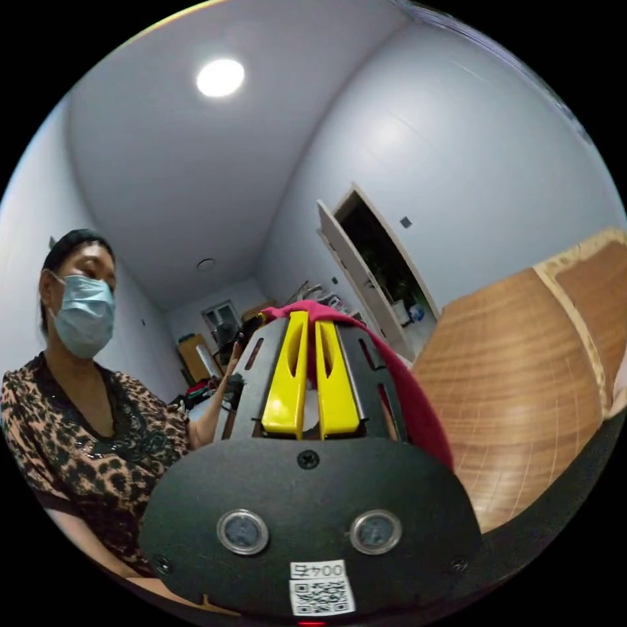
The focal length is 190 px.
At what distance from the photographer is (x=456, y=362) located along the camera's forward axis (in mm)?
814

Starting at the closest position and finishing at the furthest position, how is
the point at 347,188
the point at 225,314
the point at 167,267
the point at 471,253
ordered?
1. the point at 471,253
2. the point at 347,188
3. the point at 167,267
4. the point at 225,314

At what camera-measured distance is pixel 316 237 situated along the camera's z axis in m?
3.38

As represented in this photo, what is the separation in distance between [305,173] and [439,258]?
262.3cm

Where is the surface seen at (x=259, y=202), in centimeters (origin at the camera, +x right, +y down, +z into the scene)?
(-111.4, -228.6, 335.3)

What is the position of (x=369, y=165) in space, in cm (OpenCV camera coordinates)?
(76.7, -201.9, 200.4)

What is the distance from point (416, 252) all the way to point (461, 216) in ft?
2.56

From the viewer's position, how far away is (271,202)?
11.577 feet

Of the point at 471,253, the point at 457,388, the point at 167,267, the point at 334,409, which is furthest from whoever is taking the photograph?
the point at 167,267

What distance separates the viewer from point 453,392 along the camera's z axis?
2.149ft

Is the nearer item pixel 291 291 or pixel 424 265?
pixel 424 265

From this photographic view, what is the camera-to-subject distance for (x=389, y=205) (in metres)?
2.13

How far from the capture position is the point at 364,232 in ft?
10.03

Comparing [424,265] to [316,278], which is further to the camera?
[316,278]

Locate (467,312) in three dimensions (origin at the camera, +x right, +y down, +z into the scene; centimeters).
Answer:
(122.3, -2.1, 117.5)

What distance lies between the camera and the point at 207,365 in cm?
455.2

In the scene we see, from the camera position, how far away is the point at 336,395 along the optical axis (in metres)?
0.07

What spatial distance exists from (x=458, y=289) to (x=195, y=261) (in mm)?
5186

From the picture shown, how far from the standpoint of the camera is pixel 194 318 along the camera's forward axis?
5269 millimetres

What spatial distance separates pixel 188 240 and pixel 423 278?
4317mm

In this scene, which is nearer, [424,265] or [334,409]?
[334,409]

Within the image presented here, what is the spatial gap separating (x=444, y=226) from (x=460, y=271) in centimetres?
57.8

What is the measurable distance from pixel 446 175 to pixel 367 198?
3.757 feet
